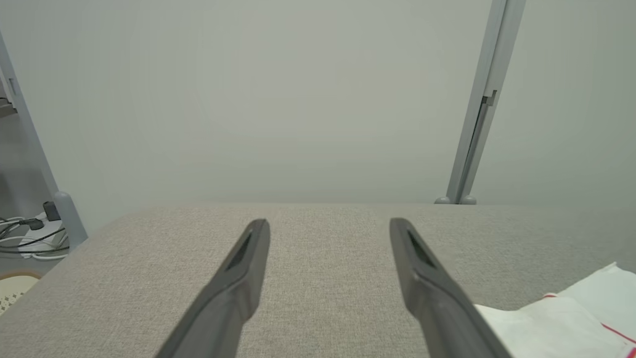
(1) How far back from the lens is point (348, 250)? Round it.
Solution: 34 centimeters
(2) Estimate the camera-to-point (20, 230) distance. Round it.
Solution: 100 centimeters
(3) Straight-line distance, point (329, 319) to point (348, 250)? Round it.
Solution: 10 centimeters
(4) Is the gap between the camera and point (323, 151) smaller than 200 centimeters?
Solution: yep
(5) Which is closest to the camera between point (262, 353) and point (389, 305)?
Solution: point (262, 353)
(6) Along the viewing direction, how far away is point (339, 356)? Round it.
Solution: 21 centimeters
